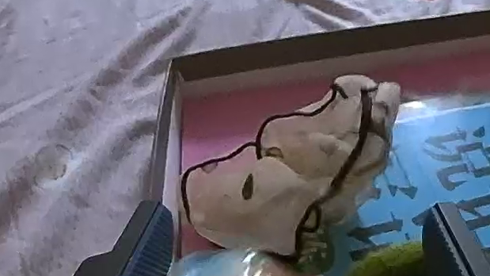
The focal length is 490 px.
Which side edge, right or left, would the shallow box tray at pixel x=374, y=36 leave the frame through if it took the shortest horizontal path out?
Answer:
Right
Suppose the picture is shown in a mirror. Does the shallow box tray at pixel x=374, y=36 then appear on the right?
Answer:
No
